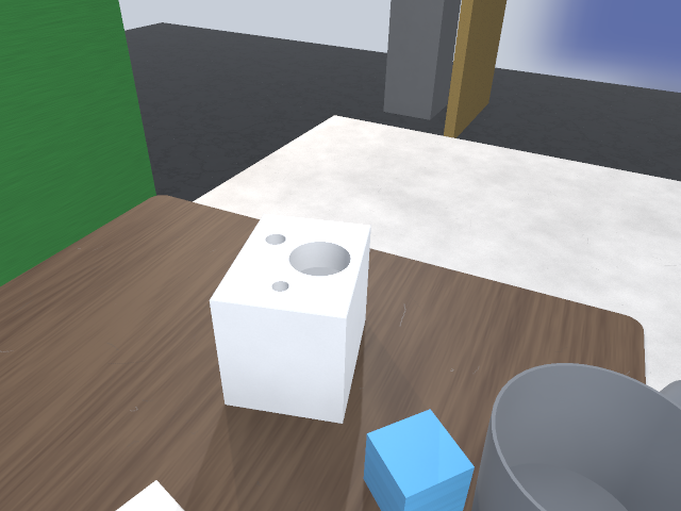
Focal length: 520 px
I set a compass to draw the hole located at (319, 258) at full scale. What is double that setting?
3.0 cm
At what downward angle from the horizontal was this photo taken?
34°
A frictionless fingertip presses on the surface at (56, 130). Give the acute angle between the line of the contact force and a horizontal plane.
0°
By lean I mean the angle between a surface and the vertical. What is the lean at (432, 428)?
90°
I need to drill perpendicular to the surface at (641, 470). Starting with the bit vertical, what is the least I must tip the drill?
88°
